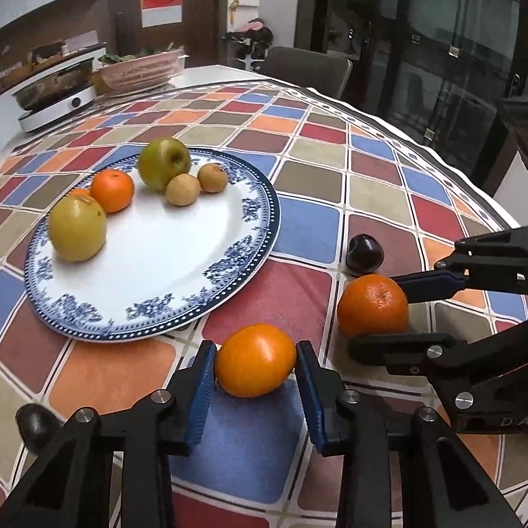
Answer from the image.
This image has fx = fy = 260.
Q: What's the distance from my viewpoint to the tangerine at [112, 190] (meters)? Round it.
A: 0.19 meters.
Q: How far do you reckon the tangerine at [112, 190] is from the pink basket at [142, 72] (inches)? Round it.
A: 22 inches.
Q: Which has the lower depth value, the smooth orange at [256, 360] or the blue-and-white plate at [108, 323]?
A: The smooth orange.
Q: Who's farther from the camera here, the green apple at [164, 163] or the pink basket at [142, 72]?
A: The pink basket.
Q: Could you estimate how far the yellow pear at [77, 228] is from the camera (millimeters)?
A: 147 millimeters.
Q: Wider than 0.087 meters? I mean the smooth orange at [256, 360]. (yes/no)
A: No.
